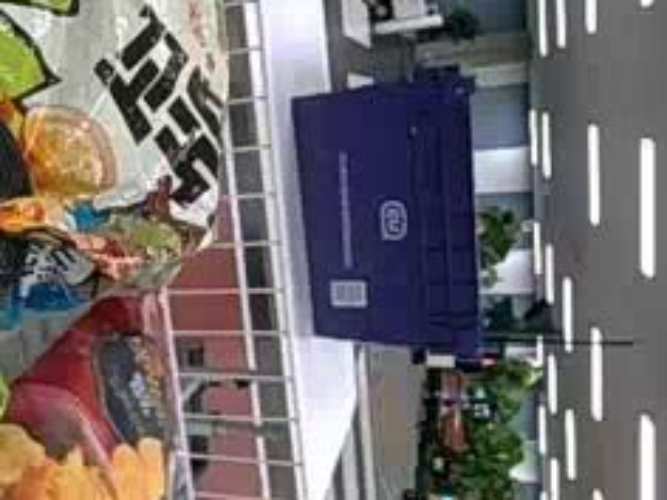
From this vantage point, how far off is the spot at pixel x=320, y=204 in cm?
121 cm

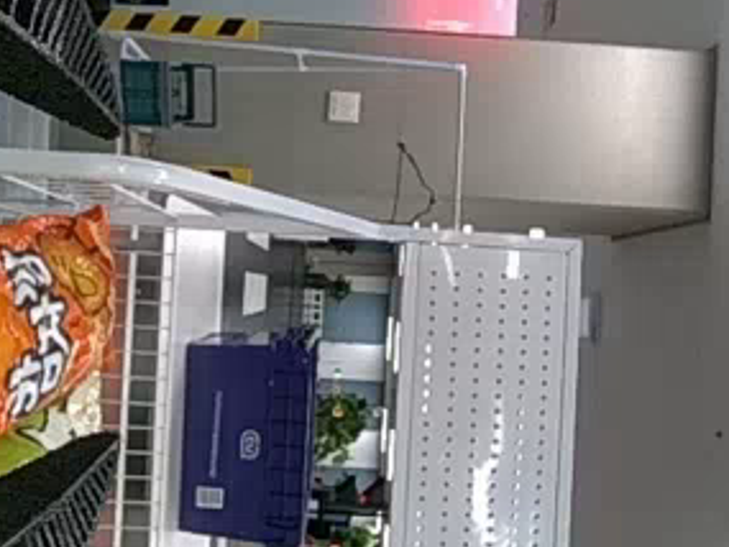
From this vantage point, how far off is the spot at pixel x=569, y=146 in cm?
227 cm

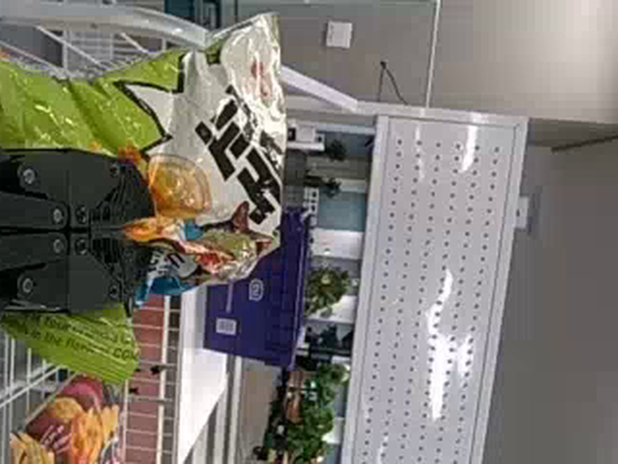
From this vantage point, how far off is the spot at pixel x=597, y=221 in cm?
233 cm

